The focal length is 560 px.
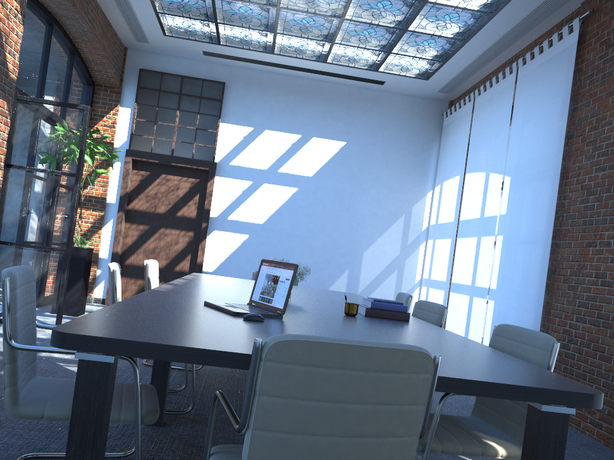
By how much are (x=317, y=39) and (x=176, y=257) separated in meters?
3.91

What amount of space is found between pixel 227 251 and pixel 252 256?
1.30 feet

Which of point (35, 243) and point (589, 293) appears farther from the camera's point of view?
point (35, 243)

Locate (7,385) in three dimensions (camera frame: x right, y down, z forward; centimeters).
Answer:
(-117, 61, 216)

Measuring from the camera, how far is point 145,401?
8.02ft

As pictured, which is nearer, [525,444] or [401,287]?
[525,444]

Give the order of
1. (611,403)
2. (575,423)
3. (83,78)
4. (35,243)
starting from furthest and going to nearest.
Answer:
(83,78), (35,243), (575,423), (611,403)

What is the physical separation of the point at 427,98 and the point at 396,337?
7.34 meters

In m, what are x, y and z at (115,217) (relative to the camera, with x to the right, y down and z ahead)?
(-2.98, -0.20, 8.71)

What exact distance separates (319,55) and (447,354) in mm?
6513

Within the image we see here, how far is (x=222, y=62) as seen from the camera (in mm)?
8910

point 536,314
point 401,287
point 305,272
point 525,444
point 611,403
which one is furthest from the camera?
point 401,287

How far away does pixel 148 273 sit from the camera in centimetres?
490

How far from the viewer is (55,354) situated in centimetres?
485

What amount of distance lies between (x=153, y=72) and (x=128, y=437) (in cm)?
691

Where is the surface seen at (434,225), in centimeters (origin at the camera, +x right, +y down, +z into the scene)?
(202, -6, 891)

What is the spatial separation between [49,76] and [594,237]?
645 cm

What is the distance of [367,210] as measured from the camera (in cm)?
913

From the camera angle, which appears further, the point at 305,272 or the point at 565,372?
the point at 565,372

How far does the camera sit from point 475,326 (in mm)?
6774

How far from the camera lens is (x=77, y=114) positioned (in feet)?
20.3

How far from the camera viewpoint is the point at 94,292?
8.64 metres

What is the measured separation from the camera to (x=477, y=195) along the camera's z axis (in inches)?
289
